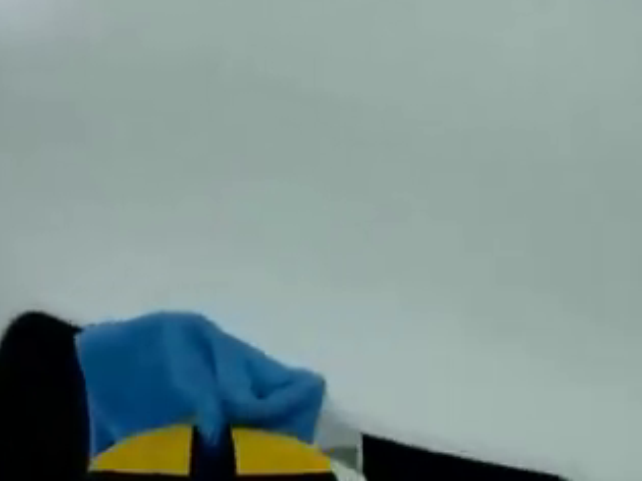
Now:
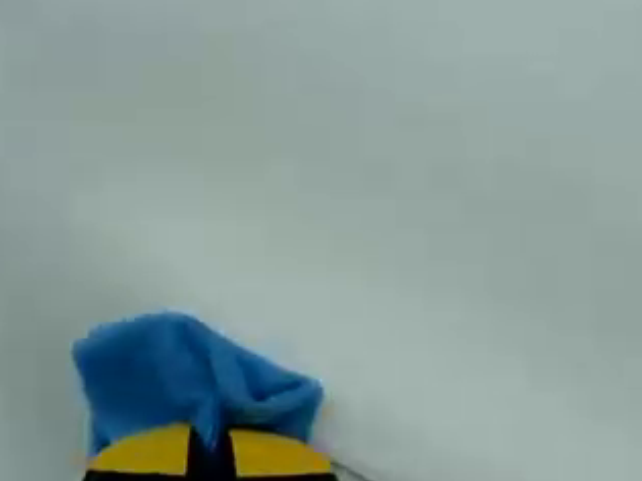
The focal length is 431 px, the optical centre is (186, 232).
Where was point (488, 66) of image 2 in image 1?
[273, 23]
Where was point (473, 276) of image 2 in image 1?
[256, 183]
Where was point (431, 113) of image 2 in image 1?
[214, 71]
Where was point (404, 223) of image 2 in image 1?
[188, 156]
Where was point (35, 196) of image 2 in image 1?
out of view
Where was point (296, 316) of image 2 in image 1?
[103, 244]
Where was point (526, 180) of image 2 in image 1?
[309, 99]
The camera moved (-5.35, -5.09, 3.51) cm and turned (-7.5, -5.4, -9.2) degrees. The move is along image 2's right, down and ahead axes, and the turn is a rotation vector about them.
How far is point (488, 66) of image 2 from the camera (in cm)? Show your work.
In image 1: (273, 23)
Lens distortion: too large to triangulate
Depth ≈ 15.1 cm
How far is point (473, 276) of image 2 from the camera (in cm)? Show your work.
In image 1: (256, 183)
Lens distortion: too large to triangulate
Depth ≈ 12.8 cm
